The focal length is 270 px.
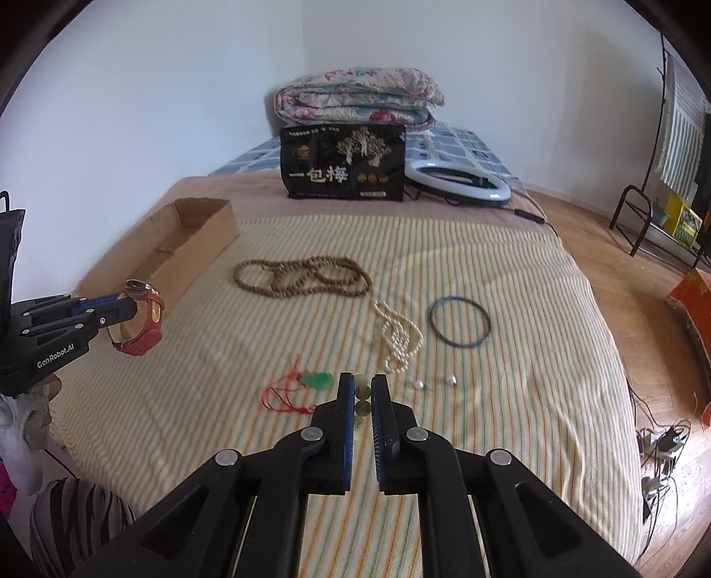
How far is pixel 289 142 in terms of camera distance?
43.5 centimetres

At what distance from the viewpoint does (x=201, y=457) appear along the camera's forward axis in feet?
0.61

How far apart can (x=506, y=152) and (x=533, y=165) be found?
212 mm

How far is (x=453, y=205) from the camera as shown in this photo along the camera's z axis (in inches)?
18.89

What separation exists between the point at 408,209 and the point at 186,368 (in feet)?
1.39

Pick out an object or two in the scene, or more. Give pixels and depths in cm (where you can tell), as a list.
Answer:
- pearl strand [397, 335]
- brown bead necklace [302, 277]
- pale bead bracelet [362, 398]
- dark bangle [460, 320]
- ring light [457, 179]
- black snack bag [344, 164]: 45.3 cm

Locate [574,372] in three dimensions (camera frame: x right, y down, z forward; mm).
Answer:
(243, 71, 229)

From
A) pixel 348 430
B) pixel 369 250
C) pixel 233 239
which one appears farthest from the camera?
pixel 233 239

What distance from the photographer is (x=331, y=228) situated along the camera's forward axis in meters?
0.41

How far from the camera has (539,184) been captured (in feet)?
4.57

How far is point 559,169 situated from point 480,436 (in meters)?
1.92

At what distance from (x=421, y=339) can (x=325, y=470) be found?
219 mm

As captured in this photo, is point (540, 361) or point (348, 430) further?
point (540, 361)

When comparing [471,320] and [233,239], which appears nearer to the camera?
[471,320]

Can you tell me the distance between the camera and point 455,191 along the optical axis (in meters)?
0.46

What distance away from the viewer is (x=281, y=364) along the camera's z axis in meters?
0.25

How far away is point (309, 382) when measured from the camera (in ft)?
0.78

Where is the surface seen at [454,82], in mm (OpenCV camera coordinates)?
(554, -1284, 1083)
